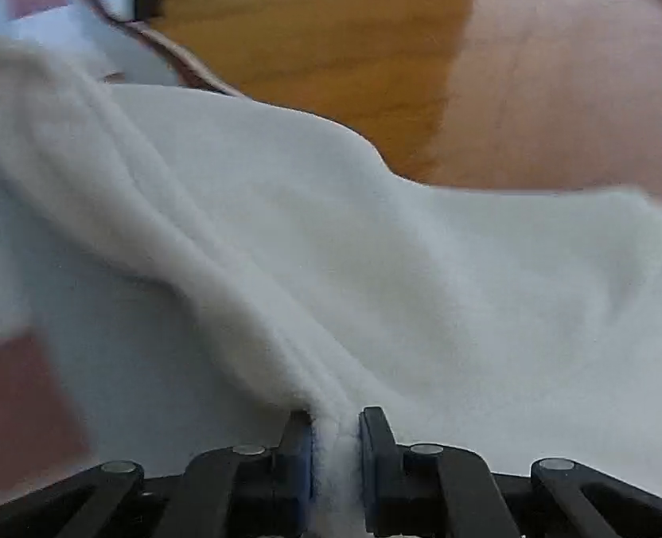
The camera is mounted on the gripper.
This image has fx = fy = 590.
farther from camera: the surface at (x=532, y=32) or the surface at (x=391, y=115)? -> surface at (x=532, y=32)
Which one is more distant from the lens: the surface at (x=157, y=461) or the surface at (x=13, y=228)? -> surface at (x=13, y=228)
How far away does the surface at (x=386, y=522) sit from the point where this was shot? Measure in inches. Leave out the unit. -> 3.7
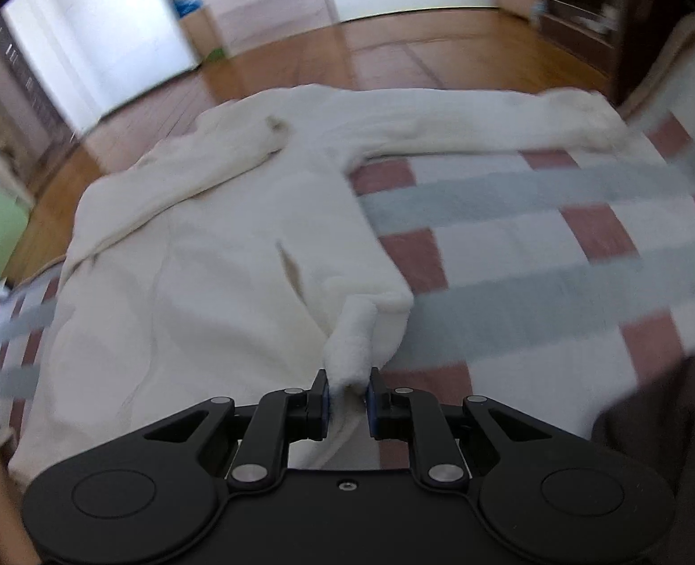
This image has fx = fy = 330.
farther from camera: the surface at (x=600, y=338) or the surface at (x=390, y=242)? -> surface at (x=390, y=242)
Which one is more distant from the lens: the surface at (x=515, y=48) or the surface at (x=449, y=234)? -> surface at (x=515, y=48)
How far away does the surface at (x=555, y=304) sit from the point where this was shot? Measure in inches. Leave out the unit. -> 8.4
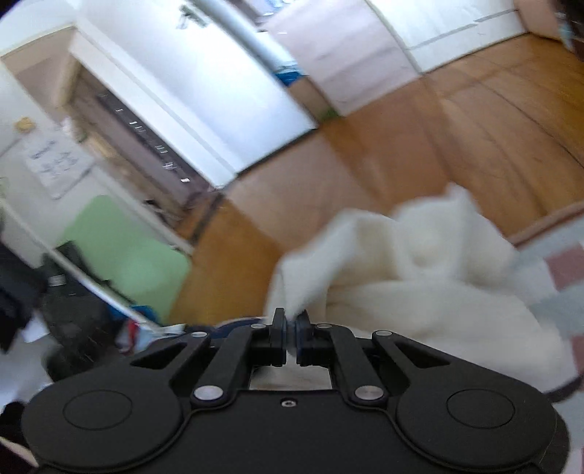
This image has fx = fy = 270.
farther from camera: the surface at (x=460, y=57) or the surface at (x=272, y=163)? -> surface at (x=272, y=163)
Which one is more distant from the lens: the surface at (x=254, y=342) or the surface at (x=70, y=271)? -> surface at (x=70, y=271)
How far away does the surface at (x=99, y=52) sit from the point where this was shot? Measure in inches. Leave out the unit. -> 49.2
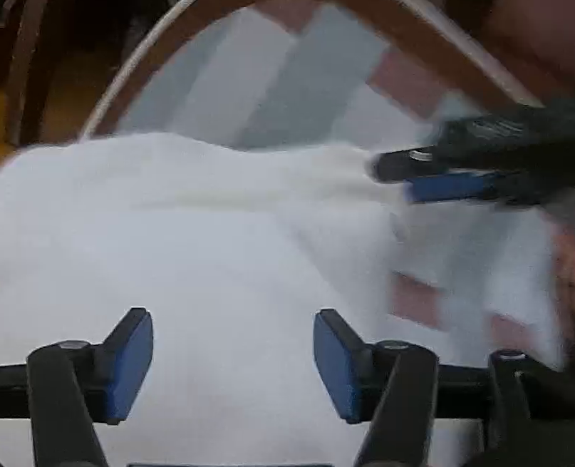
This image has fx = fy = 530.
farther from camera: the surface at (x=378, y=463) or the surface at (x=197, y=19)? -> surface at (x=197, y=19)
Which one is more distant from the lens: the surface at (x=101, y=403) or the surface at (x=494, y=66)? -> surface at (x=494, y=66)
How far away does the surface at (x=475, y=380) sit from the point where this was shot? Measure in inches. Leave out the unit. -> 3.7
